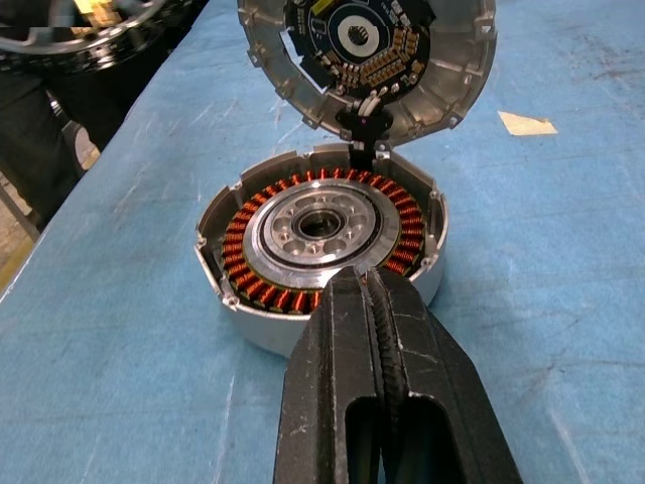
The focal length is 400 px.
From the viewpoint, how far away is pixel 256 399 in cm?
14.2

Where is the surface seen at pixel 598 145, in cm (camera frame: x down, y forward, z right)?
(-5.0, 20.2, 14.3)

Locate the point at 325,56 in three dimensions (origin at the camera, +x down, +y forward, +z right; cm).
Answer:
(-6.6, 13.9, 0.2)

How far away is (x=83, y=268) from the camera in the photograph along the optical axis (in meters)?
0.205

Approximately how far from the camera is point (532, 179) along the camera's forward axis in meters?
0.193

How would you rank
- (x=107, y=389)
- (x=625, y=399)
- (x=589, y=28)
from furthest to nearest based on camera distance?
(x=589, y=28) → (x=107, y=389) → (x=625, y=399)

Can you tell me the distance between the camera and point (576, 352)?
133 mm

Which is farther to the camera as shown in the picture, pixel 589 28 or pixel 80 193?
pixel 589 28

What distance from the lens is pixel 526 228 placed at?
0.173 metres

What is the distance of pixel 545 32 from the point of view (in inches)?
12.37

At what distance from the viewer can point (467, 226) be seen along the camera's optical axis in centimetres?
18.0

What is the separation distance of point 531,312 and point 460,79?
0.286ft

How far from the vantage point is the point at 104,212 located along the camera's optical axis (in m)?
0.236

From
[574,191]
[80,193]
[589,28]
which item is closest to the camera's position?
[574,191]

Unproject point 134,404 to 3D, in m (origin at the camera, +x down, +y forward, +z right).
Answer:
(0.060, 0.148, -0.069)

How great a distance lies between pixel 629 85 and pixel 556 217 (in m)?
0.132

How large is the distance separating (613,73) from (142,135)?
0.324 meters

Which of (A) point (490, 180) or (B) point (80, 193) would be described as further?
(B) point (80, 193)

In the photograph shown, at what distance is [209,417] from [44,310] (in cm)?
11.0

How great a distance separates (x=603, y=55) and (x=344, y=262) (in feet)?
0.874

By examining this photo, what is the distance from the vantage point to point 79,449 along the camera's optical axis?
0.455ft

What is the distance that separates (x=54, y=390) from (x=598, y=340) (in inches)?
8.03
